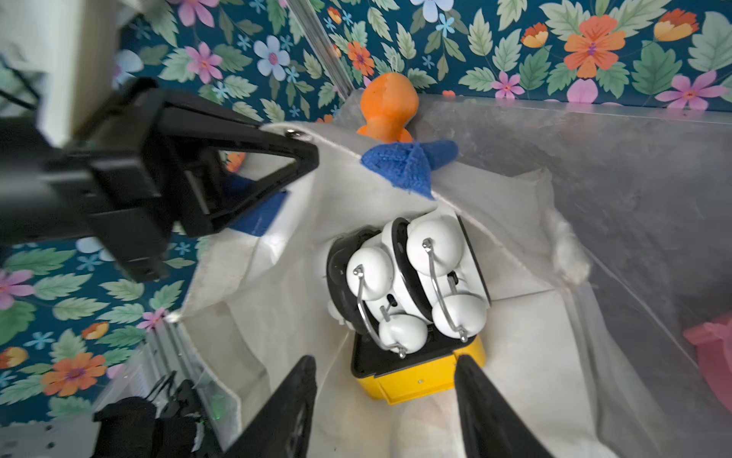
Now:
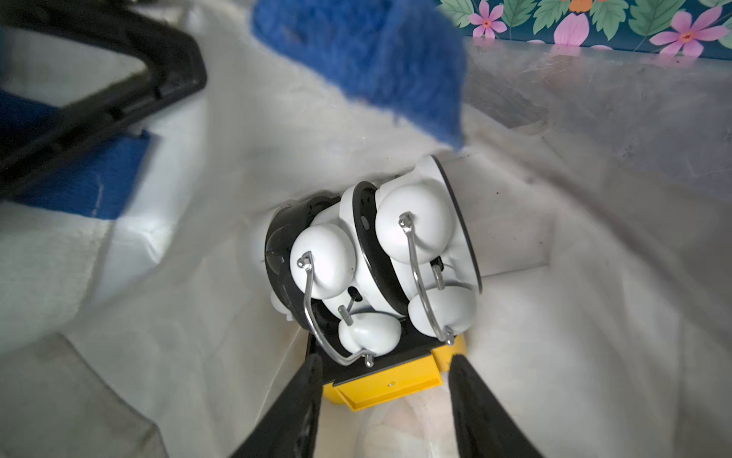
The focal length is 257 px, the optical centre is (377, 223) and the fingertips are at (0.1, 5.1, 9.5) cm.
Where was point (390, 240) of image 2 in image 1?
[417, 258]
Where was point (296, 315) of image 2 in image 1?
[349, 316]
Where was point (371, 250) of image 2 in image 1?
[404, 267]
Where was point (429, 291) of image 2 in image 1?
[446, 298]
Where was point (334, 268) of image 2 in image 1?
[378, 277]
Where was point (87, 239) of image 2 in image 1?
[247, 247]
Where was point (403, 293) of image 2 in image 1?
[428, 301]
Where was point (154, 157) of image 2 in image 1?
[286, 202]
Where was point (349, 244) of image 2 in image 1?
[388, 260]
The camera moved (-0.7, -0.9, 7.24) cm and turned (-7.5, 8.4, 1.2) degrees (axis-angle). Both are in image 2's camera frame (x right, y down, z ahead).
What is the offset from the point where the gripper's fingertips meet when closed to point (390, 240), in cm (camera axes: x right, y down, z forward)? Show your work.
Match in image 1: (417, 258)
Lens distortion: small, but non-square pixels can throw off triangulation
Depth by eye ~ 14.6 cm
Right of the camera = (x - centre x) * depth / focal length = (390 - 377) * 14.6 / 257 = 0.7 cm
Down from the camera = (y - centre y) * depth / focal length = (240 - 223) * 14.6 / 257 = 1.0 cm
Offset = (right, down, depth) - fingertips = (0.7, 1.0, 14.6) - (0.1, 5.1, 9.5) = (0.6, -4.1, 5.1) cm
If I closed now, would that point be between the fingertips? no
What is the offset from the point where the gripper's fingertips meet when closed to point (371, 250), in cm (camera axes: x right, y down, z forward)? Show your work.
Match in image 1: (404, 267)
Lens distortion: small, but non-square pixels can throw off triangulation
Depth by eye ~ 16.1 cm
Right of the camera = (x - centre x) * depth / focal length = (371 - 377) * 16.1 / 257 = -0.4 cm
Down from the camera = (y - centre y) * depth / focal length = (250 - 223) * 16.1 / 257 = 1.7 cm
Offset = (right, down, depth) - fingertips = (-0.4, 1.7, 16.1) - (0.1, 5.1, 9.5) = (-0.5, -3.4, 6.6) cm
If I closed now, would that point be between the fingertips? no
